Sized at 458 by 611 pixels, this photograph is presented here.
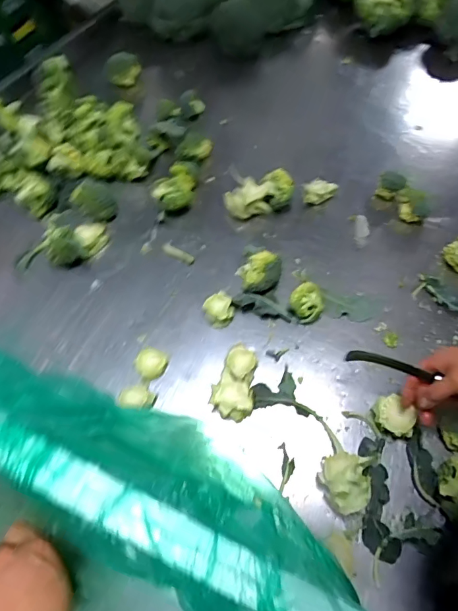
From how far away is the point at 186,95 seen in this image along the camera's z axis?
0.825 metres

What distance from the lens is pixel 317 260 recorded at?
70.9cm

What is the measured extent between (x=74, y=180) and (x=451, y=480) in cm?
72.7

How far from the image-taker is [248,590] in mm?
304

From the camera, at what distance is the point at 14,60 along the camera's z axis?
153.2 cm

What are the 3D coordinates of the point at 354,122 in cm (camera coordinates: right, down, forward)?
(24.7, -36.2, 81.0)

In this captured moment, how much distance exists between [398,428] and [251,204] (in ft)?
1.359

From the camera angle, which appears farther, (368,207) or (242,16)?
(242,16)

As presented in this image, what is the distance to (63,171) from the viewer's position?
0.753m

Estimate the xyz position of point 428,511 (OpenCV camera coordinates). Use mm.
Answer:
(250, 256, 542)

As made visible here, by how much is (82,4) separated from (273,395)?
1563 mm

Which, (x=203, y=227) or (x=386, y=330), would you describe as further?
(x=203, y=227)

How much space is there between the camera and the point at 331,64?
0.940 m

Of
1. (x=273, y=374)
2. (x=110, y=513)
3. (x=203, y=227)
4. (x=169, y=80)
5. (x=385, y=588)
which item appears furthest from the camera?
(x=169, y=80)

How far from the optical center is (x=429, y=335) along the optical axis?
2.116 feet

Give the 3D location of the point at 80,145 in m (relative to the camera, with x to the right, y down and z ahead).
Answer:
(-0.261, -0.282, 0.761)

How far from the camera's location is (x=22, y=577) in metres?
0.319

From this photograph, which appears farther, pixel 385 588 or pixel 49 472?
pixel 385 588

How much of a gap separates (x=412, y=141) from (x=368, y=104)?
121 millimetres

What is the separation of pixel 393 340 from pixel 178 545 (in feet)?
1.426

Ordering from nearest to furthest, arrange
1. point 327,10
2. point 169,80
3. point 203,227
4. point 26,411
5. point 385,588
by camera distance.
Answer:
1. point 26,411
2. point 385,588
3. point 203,227
4. point 169,80
5. point 327,10

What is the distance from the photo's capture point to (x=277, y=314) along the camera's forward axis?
663mm
